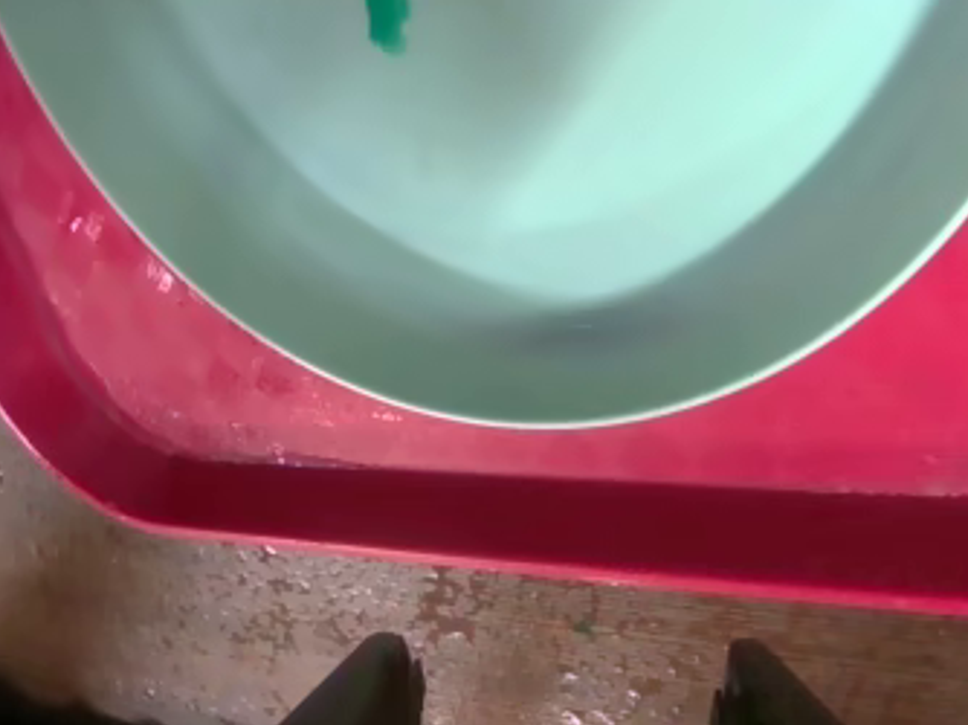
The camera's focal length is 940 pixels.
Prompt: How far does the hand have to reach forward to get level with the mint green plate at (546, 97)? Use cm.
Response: Around 9.1 centimetres to go.

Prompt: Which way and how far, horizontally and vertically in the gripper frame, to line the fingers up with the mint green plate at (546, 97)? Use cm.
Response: The gripper should go 0.3 centimetres to the left and 4.2 centimetres up.

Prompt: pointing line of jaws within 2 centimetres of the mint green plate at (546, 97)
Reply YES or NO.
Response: NO

